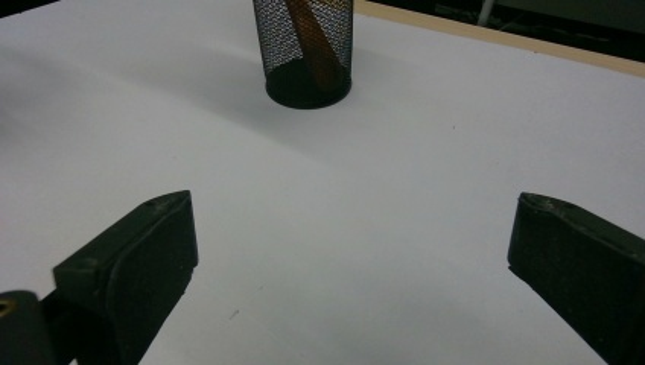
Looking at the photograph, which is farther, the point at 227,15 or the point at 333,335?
the point at 227,15

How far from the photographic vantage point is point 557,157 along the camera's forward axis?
0.25m

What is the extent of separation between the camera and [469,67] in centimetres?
33.9

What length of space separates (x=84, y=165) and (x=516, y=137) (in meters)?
0.34

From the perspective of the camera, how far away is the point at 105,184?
0.24m

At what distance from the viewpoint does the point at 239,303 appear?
181mm

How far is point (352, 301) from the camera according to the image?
18.0cm

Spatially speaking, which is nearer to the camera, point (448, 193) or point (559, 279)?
point (559, 279)

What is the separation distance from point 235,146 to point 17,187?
0.16m

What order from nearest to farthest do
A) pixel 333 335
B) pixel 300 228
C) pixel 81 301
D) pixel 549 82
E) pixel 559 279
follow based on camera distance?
pixel 81 301 < pixel 559 279 < pixel 333 335 < pixel 300 228 < pixel 549 82

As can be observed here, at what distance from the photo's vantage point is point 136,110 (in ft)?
0.99

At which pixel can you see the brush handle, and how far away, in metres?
(311, 40), 0.252 metres

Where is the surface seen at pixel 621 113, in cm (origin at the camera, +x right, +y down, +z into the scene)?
(26.0, -6.0, 28.6)

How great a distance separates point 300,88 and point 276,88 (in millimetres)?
25

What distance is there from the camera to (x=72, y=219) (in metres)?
0.22

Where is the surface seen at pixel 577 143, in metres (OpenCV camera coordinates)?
(0.203, -0.030, 0.261)

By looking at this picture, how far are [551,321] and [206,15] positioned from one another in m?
0.48

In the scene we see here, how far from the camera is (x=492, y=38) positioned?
422 mm
